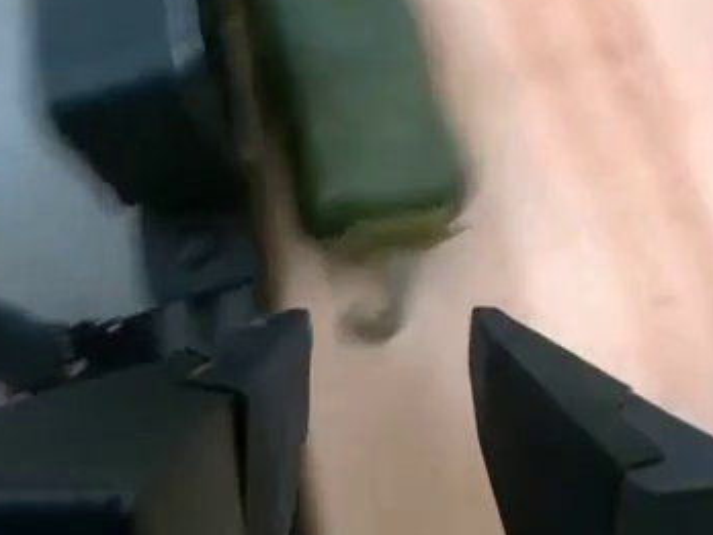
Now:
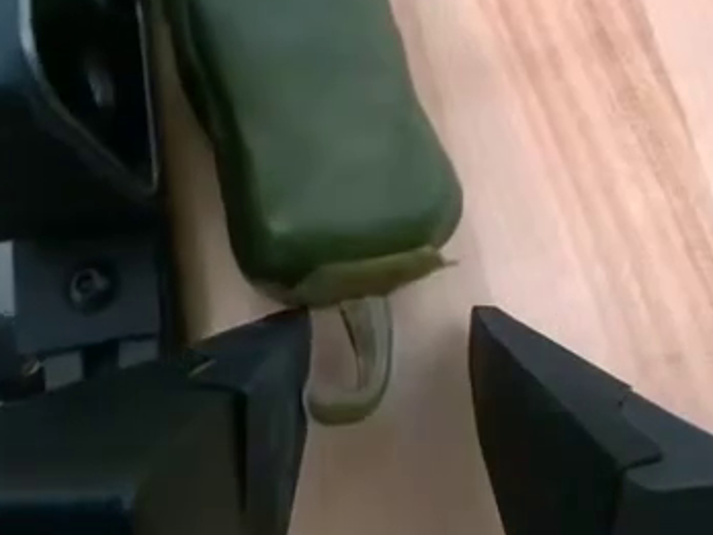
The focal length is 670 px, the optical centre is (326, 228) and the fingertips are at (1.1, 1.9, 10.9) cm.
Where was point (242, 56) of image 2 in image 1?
[305, 57]
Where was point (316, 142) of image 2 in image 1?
[358, 127]
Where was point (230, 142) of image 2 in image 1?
[294, 127]
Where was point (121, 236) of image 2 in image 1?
[220, 206]
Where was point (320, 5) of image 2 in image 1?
[363, 19]
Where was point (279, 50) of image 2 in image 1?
[333, 53]
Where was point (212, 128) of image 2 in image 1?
[285, 115]
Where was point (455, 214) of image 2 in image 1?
[468, 188]
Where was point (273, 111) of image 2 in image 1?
[328, 102]
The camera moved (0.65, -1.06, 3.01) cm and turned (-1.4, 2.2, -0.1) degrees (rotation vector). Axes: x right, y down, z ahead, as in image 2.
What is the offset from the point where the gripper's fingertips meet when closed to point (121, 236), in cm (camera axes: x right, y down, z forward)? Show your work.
Same point in image 1: (220, 206)
Lens distortion: small
Without the rotation = (220, 206) rotated by (1.4, -2.2, 0.1) degrees = (193, 189)
Shift in x = 193 - 121 = 72 px
Pixels from centre = 193 - 326 = -133 px
Depth = (focal length * move right - pixels from centre * move ahead) / shift = (670 * 0.65 - (-133) * 3.01) / 72 = (435.5 - (-400.33)) / 72 = 835.83 / 72 = 11.6 cm
Right of the camera = (x - centre x) * depth / focal length = (121 - 326) * 11.6 / 670 = -3.5 cm
Down from the camera = (y - centre y) * depth / focal length = (236 - 228) * 11.6 / 670 = 0.1 cm
Offset = (right, down, depth) - fingertips = (-3.5, 0.1, 11.6) - (1.1, 1.9, 10.9) = (-4.6, -1.8, 0.7) cm
Between the fingers? maybe
